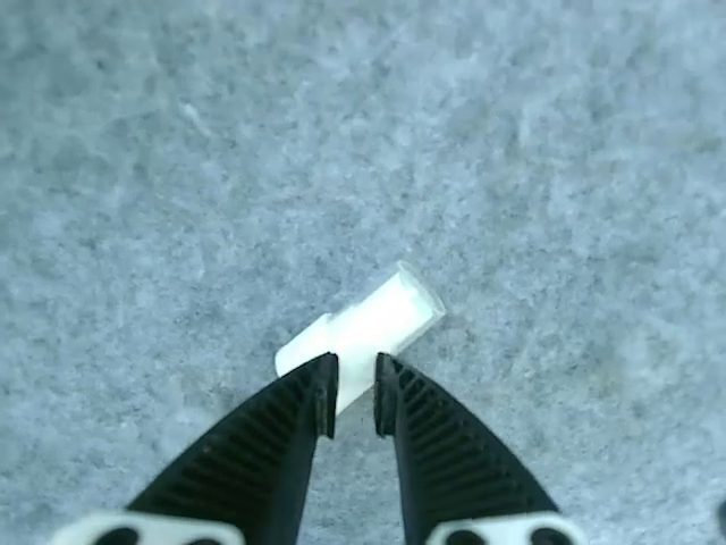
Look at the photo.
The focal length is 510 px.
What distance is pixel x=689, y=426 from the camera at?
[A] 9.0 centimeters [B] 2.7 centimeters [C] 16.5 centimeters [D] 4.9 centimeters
[C]

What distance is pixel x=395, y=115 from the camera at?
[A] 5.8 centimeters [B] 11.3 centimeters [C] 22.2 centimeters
[B]

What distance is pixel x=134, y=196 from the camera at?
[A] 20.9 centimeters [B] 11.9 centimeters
[B]

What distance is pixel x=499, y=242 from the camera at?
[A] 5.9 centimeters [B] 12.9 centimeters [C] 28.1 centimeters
[B]

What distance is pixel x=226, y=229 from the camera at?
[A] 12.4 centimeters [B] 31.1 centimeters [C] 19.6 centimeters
[A]

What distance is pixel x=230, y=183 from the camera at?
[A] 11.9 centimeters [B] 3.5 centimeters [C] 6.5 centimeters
[A]

